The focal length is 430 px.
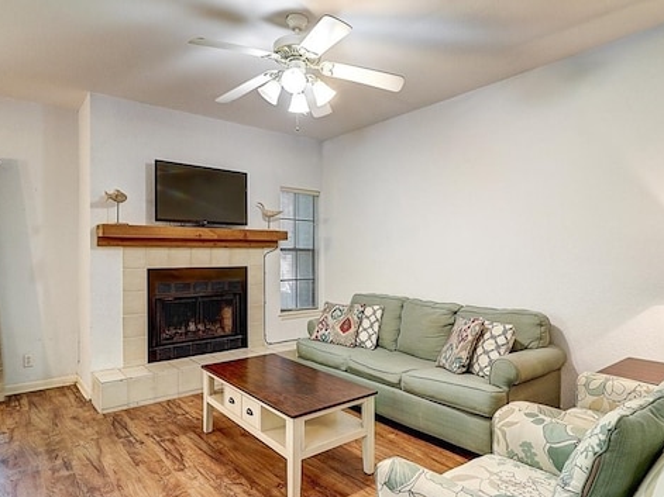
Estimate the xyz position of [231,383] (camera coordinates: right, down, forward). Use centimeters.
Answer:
(-63, 85, 265)

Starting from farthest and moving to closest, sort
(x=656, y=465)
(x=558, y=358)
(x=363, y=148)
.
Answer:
(x=363, y=148) → (x=558, y=358) → (x=656, y=465)

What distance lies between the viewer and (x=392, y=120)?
175 inches

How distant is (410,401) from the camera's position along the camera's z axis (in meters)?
2.99

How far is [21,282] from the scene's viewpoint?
3.94 m

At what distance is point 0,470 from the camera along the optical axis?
8.25ft

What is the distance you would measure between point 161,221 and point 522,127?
327cm

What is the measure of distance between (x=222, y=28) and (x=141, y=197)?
1979 millimetres

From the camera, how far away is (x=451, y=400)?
273 cm

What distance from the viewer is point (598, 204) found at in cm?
296

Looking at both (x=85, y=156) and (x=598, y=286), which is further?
(x=85, y=156)

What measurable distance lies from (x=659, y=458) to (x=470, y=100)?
3.24 metres

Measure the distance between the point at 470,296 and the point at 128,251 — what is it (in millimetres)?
3090

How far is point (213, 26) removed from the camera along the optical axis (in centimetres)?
264

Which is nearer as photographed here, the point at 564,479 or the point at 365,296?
the point at 564,479

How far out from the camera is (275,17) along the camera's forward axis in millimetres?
2538

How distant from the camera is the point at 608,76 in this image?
292 cm

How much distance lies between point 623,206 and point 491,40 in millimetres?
1381

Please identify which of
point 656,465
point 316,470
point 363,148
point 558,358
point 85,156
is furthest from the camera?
point 363,148

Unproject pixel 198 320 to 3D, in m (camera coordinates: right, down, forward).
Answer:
(-1.36, 0.73, 4.32)

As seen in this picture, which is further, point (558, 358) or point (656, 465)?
point (558, 358)

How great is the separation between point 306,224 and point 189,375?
2309 millimetres

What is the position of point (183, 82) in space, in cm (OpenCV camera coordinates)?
(-119, -133, 351)
